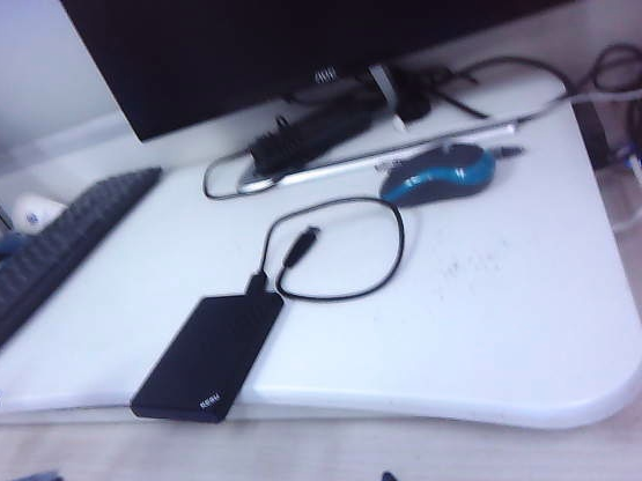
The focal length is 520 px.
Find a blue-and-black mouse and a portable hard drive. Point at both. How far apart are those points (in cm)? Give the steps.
Blue-and-black mouse: pixel (450, 170), depth ≈ 42.4 cm
Portable hard drive: pixel (198, 376), depth ≈ 37.2 cm
Gap across the image ≈ 25.0 cm
Depth gap = 42.4 − 37.2 = 5.2 cm
Straight-line distance = √(gap across the image² + depth gap²) = √(25.0² + 5.2²) = 25.5 cm
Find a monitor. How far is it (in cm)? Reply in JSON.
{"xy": [181, 63], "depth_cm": 60.2}
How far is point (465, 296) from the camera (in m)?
0.346
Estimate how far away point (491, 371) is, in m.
0.292
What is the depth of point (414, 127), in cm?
58.7
